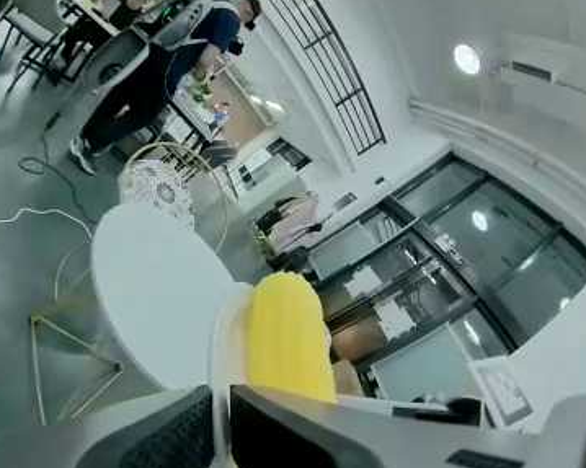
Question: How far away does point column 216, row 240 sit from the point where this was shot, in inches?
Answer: Roughly 117.8 inches

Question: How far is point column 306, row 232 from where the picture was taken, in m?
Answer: Roughly 4.866 metres

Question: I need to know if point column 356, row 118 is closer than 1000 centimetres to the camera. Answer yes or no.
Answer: Yes

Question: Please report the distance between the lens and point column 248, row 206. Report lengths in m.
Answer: Roughly 5.562 metres

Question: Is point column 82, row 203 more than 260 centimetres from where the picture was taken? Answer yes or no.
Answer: No

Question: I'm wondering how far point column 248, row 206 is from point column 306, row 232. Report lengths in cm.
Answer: Roughly 153.4 centimetres

